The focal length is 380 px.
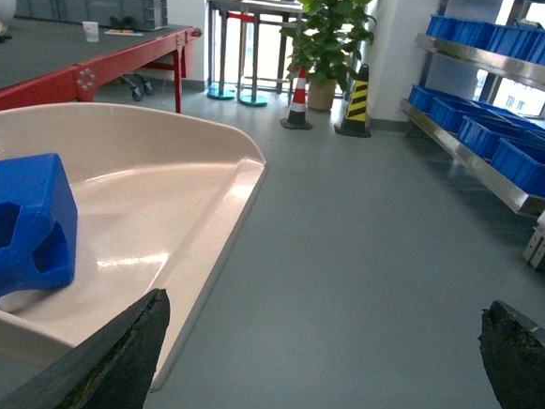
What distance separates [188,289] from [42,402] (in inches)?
5.37

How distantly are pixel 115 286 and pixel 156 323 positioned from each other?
5.35 inches

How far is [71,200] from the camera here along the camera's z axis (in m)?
0.251

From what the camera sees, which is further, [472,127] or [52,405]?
[472,127]

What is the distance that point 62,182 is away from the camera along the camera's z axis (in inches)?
9.30

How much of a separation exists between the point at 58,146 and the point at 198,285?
17.7 cm

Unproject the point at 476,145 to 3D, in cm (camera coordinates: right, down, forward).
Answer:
(128.8, -37.1, 234.3)

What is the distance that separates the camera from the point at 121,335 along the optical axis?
7.8 cm

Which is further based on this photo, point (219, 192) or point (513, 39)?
point (513, 39)

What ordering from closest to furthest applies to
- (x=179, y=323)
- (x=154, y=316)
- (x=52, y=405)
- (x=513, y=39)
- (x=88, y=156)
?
(x=52, y=405)
(x=154, y=316)
(x=179, y=323)
(x=88, y=156)
(x=513, y=39)

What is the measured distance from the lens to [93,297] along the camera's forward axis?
0.203 meters

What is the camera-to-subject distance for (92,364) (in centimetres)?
6.9

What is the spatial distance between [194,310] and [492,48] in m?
2.725

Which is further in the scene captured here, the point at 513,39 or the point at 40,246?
the point at 513,39

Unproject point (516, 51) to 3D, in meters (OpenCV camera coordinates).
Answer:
(1.359, -0.857, 2.067)

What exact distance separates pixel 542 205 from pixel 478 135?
2.181ft

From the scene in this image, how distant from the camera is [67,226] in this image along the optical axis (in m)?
0.223

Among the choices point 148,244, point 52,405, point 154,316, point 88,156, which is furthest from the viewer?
point 88,156

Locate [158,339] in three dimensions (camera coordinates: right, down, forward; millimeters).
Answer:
(-29, 34, 93)

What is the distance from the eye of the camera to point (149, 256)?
23.5 cm

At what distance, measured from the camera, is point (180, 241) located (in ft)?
0.814

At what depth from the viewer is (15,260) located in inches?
6.85
